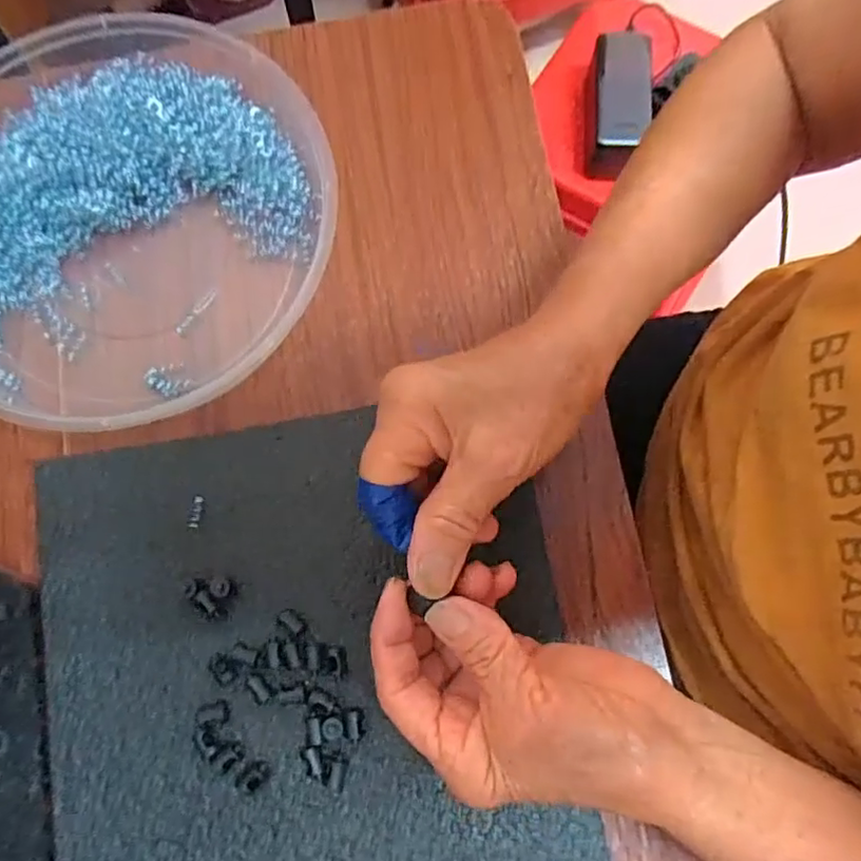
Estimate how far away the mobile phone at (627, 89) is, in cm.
60.7
